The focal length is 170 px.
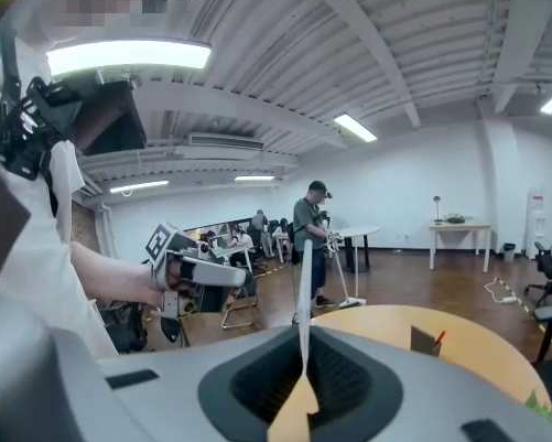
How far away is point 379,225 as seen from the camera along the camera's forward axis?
347.9 cm

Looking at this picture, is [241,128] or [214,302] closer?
[214,302]

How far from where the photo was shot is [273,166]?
5680mm

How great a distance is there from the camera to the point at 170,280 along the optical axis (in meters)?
0.239

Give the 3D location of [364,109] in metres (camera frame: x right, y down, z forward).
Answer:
(1.545, -2.130, 2.560)

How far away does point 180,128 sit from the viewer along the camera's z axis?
8.484 feet

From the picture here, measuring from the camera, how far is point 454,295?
1196mm

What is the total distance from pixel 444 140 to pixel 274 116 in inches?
127.05

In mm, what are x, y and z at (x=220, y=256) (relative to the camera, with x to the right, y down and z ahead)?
(-1175, 725, 3456)

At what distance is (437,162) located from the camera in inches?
90.52

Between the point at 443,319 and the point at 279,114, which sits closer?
the point at 443,319

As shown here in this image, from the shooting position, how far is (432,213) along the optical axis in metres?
2.516

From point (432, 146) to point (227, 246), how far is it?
486.7cm

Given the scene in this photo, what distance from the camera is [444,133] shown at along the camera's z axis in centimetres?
208.1

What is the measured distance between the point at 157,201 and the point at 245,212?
2.873m

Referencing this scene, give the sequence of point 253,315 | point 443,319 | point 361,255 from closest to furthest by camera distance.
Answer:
point 443,319, point 253,315, point 361,255

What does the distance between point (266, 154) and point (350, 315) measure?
4.420 m

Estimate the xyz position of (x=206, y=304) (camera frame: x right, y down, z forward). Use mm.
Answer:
(-126, 143, 267)

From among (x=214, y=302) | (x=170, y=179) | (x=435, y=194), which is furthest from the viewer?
(x=170, y=179)

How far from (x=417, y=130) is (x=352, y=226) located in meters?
2.725

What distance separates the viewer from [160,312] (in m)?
0.228

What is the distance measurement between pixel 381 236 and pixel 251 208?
14.658 ft

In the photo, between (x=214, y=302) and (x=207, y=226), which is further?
(x=207, y=226)
